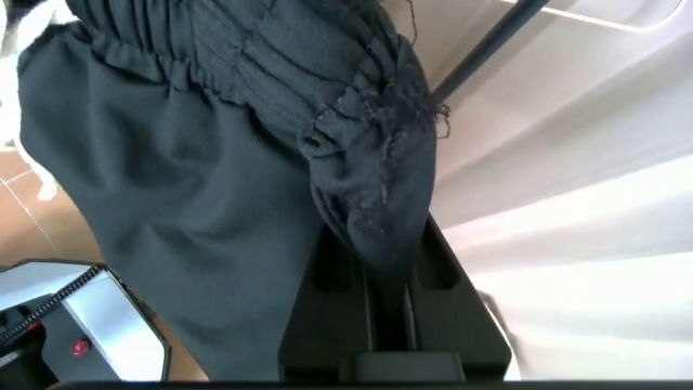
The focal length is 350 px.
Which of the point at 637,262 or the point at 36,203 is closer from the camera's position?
the point at 637,262

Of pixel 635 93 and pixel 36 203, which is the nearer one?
pixel 635 93

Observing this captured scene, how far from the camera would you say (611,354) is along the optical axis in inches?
30.34

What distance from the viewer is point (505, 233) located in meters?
0.827

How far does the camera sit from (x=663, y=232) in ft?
1.732

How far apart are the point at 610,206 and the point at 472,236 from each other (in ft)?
1.195

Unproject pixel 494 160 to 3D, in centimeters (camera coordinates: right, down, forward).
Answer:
(32.9, -7.9, 74.6)

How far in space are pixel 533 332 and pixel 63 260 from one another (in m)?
1.200

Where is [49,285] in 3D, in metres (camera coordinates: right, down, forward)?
(-0.640, 0.192, 0.745)

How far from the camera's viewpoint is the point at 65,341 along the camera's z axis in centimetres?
73.9

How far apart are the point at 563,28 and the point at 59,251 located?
4.282 feet

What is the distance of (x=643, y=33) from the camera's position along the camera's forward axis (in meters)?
0.437

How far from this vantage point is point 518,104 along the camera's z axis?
62.9 cm

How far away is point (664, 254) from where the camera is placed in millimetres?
543

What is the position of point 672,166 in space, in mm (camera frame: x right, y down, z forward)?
(456, -43, 466)

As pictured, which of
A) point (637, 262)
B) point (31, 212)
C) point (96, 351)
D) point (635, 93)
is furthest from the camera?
point (31, 212)

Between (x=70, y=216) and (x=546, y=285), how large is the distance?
130.9 centimetres

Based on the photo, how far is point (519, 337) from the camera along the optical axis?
100.5 cm

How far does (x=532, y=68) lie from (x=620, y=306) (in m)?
0.497

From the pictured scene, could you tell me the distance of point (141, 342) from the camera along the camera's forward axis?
0.782m

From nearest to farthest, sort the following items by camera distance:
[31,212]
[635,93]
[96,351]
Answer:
1. [635,93]
2. [96,351]
3. [31,212]

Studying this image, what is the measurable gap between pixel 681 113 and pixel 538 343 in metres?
0.745

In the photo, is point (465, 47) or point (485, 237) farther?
point (485, 237)
